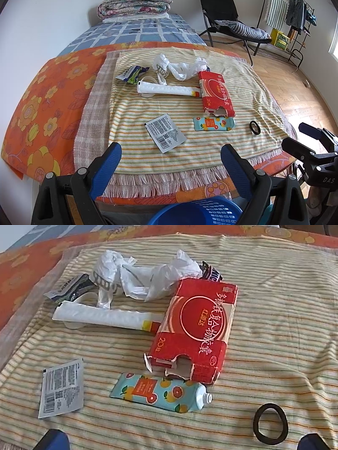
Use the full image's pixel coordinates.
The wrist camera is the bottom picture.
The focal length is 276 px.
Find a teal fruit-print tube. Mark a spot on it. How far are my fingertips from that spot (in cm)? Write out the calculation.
Where the fingertips would meet: pixel (183, 427), depth ≈ 12.9 cm
Teal fruit-print tube: pixel (160, 392), depth ≈ 28.4 cm
Ahead = object depth − fingertip depth = 28.4 − 12.9 = 15.5 cm
Right of the fingertips ≈ -2.2 cm
Down from the fingertips ≈ 0.6 cm
Total distance = √(ahead² + right² + down²) = √(15.5² + (-2.2)² + 0.6²) = 15.7 cm
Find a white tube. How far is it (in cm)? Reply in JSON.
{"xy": [102, 315], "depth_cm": 35.9}
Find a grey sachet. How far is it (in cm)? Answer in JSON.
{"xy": [61, 387], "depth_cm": 31.0}
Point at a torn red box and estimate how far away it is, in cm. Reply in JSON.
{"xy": [194, 329], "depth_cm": 31.7}
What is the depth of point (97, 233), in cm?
67.7
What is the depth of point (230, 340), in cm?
33.3
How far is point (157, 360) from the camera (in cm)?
30.3
